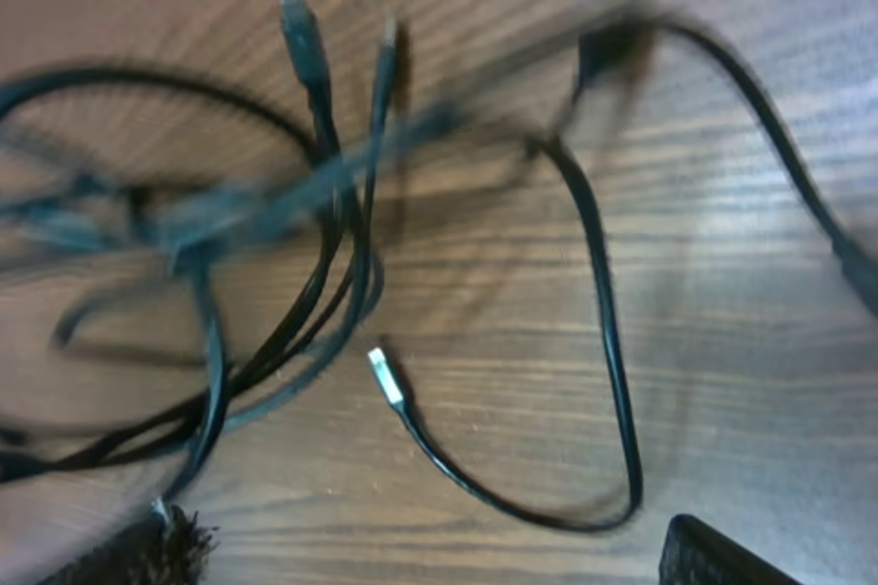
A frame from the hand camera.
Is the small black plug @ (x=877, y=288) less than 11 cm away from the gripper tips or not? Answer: no
